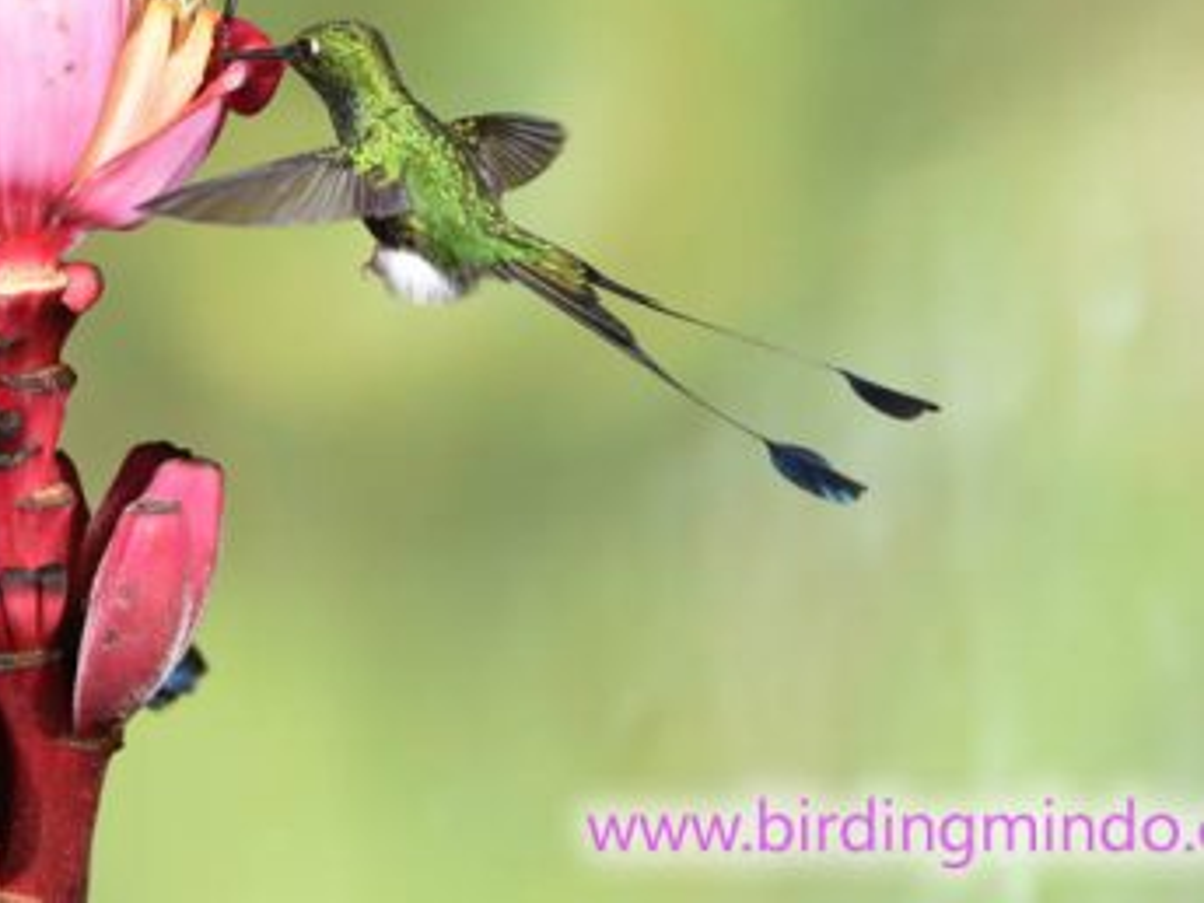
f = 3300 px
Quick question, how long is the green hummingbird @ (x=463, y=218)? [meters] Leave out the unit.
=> 0.128
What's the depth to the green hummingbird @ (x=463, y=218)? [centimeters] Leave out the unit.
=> 56.8
